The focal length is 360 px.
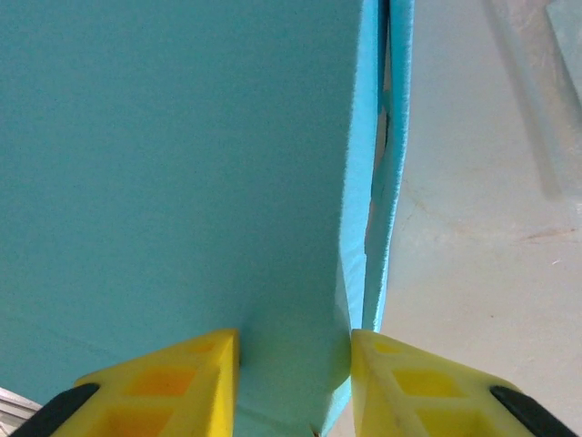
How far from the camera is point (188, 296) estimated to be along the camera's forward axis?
11.1cm

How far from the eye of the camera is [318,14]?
0.09 meters

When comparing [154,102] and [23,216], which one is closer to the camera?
[154,102]

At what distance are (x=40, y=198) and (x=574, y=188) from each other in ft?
0.60

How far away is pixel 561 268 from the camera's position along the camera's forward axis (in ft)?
0.40

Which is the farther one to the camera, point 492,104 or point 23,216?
point 23,216

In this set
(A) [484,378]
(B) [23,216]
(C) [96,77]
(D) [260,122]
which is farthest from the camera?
(B) [23,216]

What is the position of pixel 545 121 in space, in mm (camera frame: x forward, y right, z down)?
(104, 76, -29)

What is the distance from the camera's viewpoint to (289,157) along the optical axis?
0.09 meters

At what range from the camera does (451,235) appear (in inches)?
5.17

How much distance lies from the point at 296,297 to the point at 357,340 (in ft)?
0.06

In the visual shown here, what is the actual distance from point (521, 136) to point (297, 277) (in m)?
0.08

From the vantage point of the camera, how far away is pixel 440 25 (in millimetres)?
104

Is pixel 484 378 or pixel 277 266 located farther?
pixel 277 266

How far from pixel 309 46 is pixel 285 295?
0.06m

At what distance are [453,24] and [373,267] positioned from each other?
0.08m

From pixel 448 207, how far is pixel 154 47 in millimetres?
111

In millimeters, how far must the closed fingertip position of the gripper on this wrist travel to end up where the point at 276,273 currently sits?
20

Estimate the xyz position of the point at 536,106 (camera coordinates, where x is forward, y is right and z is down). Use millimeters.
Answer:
(104, 72, -33)

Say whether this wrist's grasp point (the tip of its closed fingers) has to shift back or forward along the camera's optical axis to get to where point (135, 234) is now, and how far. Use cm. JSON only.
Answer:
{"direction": "forward", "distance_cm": 2.2}

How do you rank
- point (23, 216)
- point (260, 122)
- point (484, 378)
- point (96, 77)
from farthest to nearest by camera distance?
point (23, 216) > point (96, 77) > point (260, 122) > point (484, 378)

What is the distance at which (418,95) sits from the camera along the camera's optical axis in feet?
0.38

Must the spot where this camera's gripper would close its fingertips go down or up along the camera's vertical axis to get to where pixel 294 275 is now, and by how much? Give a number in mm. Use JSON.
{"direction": "up", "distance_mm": 19}

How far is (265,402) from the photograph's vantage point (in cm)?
10.5

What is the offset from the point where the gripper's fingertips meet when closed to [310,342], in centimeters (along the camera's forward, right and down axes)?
(0.1, 0.4, -0.1)

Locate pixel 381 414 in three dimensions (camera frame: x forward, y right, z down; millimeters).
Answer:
(61, 16, 34)

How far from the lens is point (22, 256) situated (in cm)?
14.0
